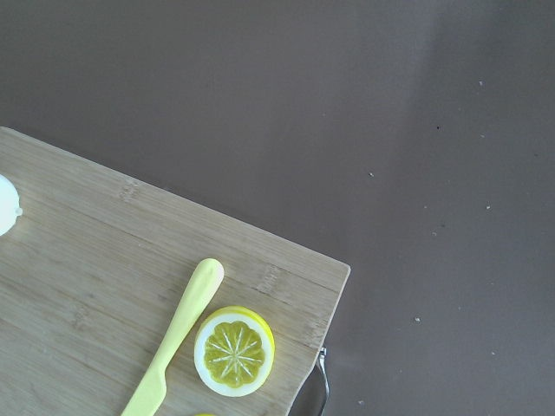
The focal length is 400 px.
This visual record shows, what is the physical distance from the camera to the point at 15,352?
0.334 m

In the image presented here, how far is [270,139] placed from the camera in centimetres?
32.4

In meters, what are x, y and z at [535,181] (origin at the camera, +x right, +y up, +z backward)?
(0.184, 0.018, -0.286)

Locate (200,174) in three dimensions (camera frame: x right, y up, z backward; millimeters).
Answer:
(-65, 27, -333)

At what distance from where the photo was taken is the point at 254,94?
0.328 metres

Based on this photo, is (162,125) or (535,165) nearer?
(535,165)

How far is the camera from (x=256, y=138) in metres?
0.326

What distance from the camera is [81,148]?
0.355 metres

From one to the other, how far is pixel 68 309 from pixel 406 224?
0.916ft

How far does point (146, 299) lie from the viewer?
318mm

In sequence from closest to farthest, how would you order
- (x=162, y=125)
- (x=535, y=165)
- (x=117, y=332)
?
1. (x=535, y=165)
2. (x=117, y=332)
3. (x=162, y=125)

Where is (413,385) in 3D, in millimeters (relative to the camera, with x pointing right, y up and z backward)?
(99, -131, -294)

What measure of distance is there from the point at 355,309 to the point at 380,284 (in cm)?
2.7

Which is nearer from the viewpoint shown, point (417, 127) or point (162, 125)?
point (417, 127)

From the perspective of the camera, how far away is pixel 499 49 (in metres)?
0.296

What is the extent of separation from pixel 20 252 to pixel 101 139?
0.118m

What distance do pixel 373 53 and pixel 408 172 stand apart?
9.7 centimetres

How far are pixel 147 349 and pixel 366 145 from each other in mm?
234

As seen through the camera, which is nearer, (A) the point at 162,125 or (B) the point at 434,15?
(B) the point at 434,15

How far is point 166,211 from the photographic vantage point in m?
0.321

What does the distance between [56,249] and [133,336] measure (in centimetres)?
9.9

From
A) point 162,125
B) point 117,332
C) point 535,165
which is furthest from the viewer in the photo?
point 162,125

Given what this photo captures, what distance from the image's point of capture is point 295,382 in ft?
0.961
